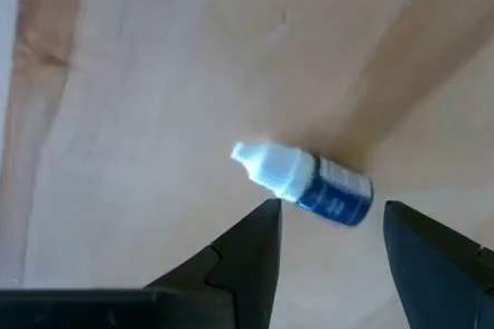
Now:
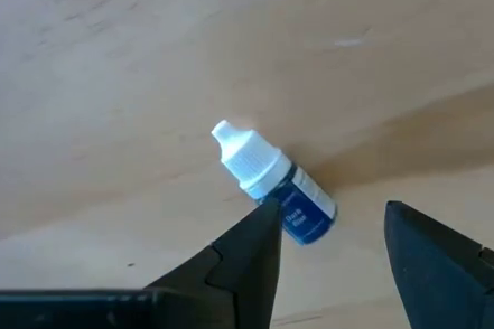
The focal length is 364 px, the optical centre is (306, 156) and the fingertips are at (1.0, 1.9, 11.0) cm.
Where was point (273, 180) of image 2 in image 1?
[302, 182]
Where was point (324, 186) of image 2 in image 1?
[352, 165]
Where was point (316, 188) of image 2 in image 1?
[345, 173]
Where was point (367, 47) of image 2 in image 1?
[295, 26]
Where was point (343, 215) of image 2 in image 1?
[379, 186]
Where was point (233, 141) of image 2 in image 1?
[254, 159]
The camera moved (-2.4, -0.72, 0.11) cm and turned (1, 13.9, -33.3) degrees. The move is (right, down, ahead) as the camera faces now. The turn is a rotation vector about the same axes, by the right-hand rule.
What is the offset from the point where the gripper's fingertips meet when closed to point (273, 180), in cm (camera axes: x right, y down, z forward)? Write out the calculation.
In image 1: (302, 182)
Lens distortion: small
Corrected for the turn = (302, 182) rotated by (-1, -13.9, 33.3) degrees = (200, 157)
Parallax in x = 200 - 273 = -73 px
Pixels from centre = 200 - 306 = -106 px
Depth = (focal length * move right - pixels from centre * move ahead) / parallax = (364 * (-2.4) - (-106) * 0.11) / (-73) = (-873.6 - (-11.66)) / (-73) = -861.94 / (-73) = 11.8 cm
Right of the camera = (x - centre x) * depth / focal length = (273 - 306) * 11.8 / 364 = -1.1 cm
Down from the camera = (y - centre y) * depth / focal length = (180 - 156) * 11.8 / 364 = 0.8 cm
Offset = (right, down, depth) - fingertips = (-1.1, 0.8, 11.8) - (1.0, 1.9, 11.0) = (-2.1, -1.1, 0.8) cm
Between the fingers? maybe
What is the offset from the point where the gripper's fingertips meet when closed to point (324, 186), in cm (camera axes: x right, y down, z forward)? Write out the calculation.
In image 1: (352, 165)
Lens distortion: small
Corrected for the turn = (352, 165) rotated by (-1, -13.9, 33.3) degrees = (254, 170)
Parallax in x = 254 - 324 = -70 px
Pixels from centre = 254 - 306 = -52 px
Depth = (focal length * move right - pixels from centre * move ahead) / parallax = (364 * (-2.4) - (-52) * 0.11) / (-70) = (-873.6 - (-5.72)) / (-70) = -867.88 / (-70) = 12.4 cm
Right of the camera = (x - centre x) * depth / focal length = (324 - 306) * 12.4 / 364 = 0.6 cm
Down from the camera = (y - centre y) * depth / focal length = (186 - 156) * 12.4 / 364 = 1.0 cm
Offset = (right, down, depth) - fingertips = (0.6, 1.0, 12.4) - (1.0, 1.9, 11.0) = (-0.4, -0.9, 1.4) cm
Between the fingers? no
